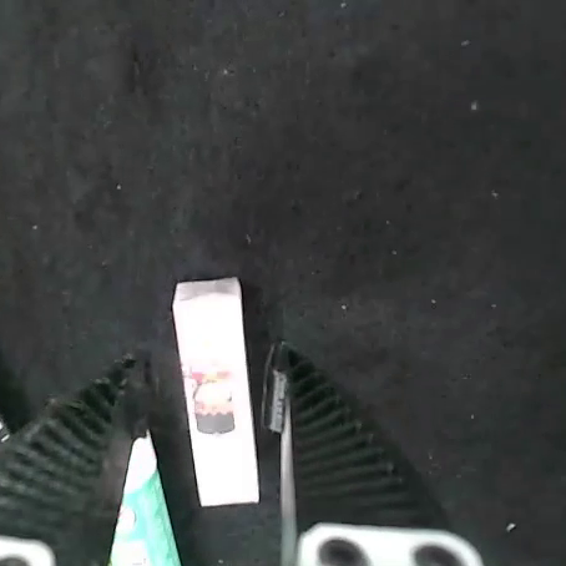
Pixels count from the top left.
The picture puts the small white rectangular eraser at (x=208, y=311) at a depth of 133 millimeters.
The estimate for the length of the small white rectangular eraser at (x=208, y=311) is 62 millimeters.
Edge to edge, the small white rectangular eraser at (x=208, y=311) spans 16 millimeters.
